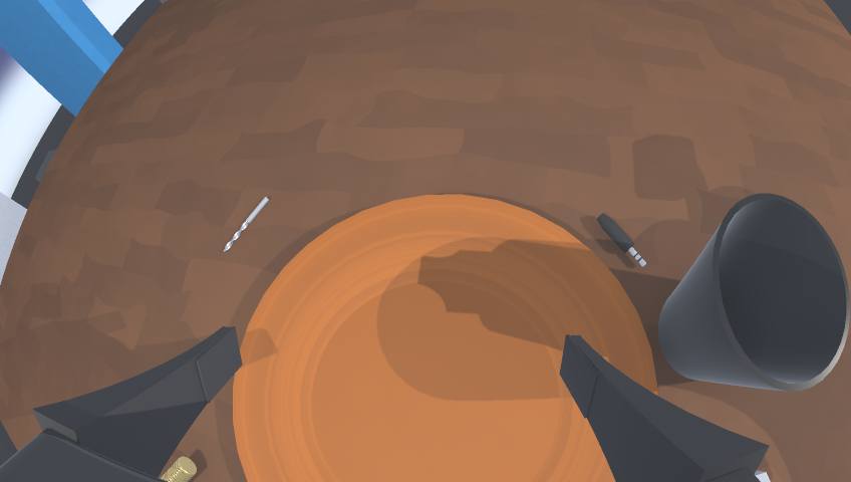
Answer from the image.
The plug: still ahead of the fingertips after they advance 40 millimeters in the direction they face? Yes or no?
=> Yes.
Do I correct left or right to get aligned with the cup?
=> right
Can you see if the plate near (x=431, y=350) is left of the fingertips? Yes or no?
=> No.
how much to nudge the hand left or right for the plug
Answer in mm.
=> 123 to the right
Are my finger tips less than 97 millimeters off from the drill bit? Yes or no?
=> No.
